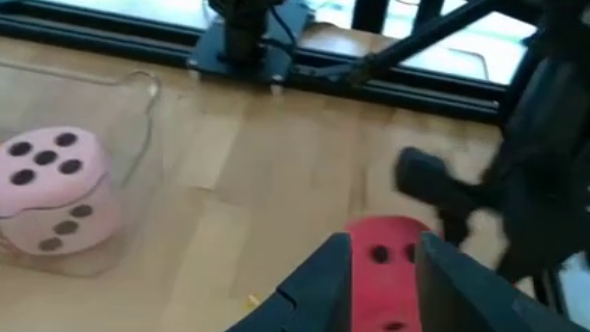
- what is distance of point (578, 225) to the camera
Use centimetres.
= 30
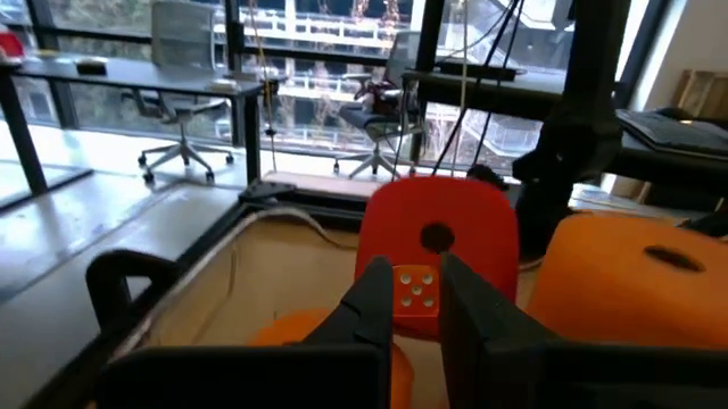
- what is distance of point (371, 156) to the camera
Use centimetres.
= 280
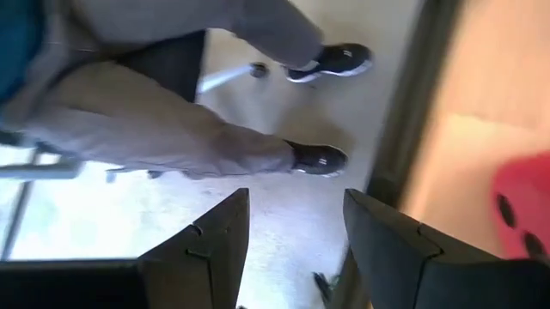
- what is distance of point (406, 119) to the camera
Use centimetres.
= 18
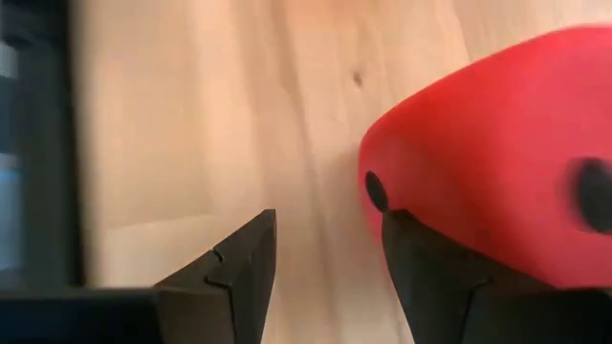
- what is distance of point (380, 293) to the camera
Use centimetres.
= 14
